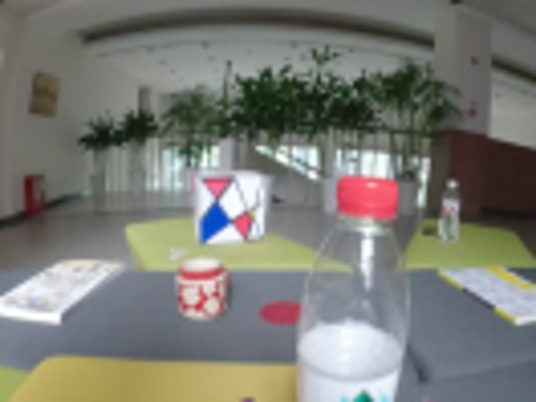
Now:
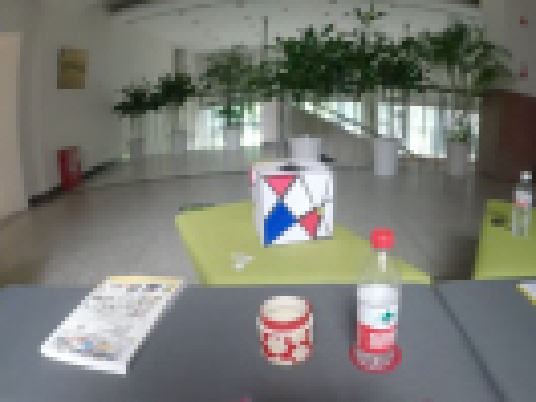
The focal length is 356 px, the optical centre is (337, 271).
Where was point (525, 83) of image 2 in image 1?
[474, 120]
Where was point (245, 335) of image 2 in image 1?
[168, 297]
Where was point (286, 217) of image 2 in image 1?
[221, 218]
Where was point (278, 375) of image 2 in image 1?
[192, 327]
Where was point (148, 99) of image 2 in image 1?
[111, 134]
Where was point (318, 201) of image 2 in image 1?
[251, 204]
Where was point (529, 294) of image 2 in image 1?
[448, 276]
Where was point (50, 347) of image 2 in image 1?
[0, 305]
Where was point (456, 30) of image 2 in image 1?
[408, 70]
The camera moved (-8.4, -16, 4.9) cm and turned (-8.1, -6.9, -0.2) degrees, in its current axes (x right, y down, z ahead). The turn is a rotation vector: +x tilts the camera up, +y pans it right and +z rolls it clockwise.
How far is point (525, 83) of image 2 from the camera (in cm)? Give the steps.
In image 1: (474, 120)
Lens distortion: too large to triangulate
Depth by eye ≈ 367.6 cm
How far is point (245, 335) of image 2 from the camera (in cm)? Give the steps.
In image 1: (168, 297)
Lens distortion: too large to triangulate
Depth by eye ≈ 64.9 cm
